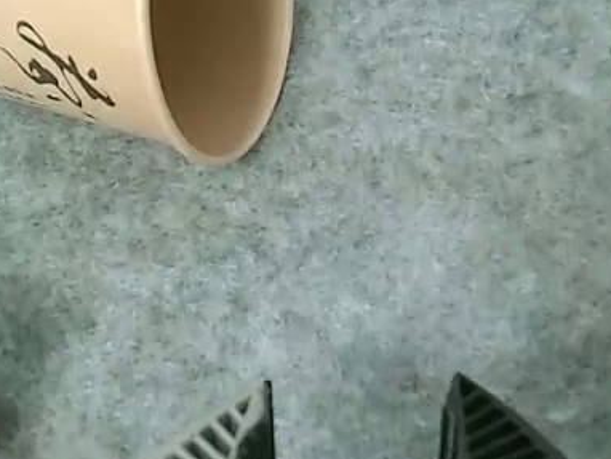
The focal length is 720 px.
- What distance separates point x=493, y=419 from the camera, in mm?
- Around 112mm.
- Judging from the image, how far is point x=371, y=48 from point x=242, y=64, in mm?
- roughly 38mm
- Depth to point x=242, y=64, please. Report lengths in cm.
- About 21.0cm from the camera.
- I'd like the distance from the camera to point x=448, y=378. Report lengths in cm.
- 17.2cm, roughly.
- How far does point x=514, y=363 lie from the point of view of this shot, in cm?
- Point x=514, y=363 sits about 17.1cm away.
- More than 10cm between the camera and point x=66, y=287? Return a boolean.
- True
